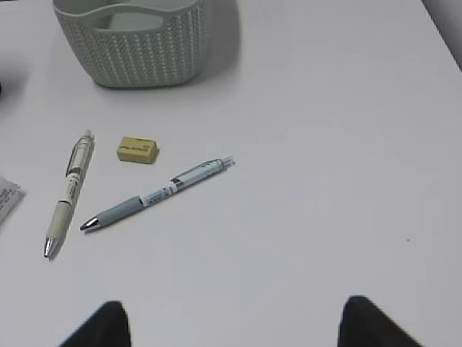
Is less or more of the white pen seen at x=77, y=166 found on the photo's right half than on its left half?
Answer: Less
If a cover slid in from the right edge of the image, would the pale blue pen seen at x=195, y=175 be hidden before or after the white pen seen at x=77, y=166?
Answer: Before
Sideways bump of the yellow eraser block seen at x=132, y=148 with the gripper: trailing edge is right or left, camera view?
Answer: Right
